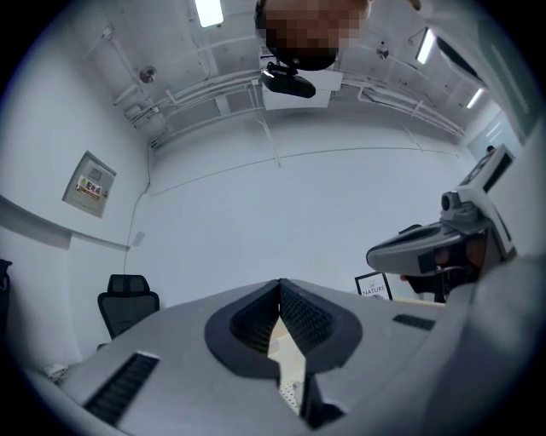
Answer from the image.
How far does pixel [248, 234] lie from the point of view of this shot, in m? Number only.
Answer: 1.038
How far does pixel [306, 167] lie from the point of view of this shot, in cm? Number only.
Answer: 121.1
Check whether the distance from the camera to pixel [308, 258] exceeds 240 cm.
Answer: no
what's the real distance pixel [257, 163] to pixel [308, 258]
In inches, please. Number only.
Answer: 39.9
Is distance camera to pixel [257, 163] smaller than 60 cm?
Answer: no
